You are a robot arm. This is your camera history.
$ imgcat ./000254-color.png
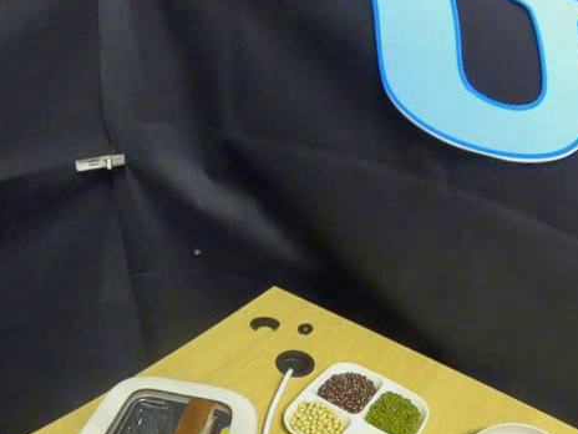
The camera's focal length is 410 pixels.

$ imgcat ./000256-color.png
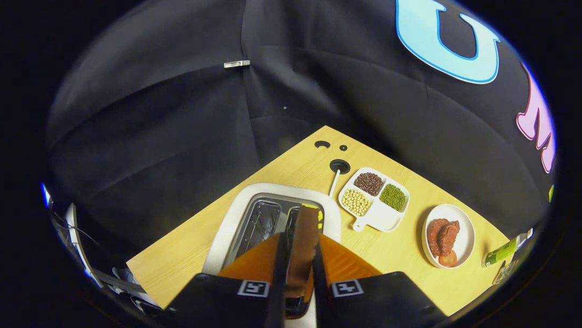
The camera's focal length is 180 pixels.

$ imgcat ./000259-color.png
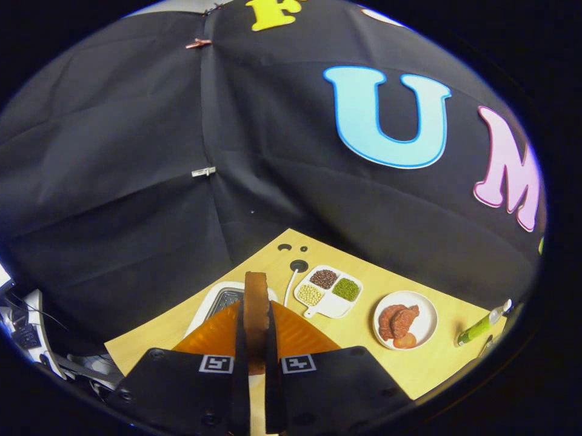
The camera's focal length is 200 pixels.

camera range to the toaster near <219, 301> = 29.1 centimeters
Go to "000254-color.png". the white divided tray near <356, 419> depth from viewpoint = 43.0 centimeters
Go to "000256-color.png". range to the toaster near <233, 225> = 16.8 centimeters
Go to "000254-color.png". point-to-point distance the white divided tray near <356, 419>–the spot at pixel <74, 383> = 67.7 centimeters
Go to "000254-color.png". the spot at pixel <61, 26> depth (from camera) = 65.7 centimeters
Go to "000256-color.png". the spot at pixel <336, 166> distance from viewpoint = 45.9 centimeters
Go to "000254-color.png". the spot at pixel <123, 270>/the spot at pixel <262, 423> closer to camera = the spot at pixel <262, 423>
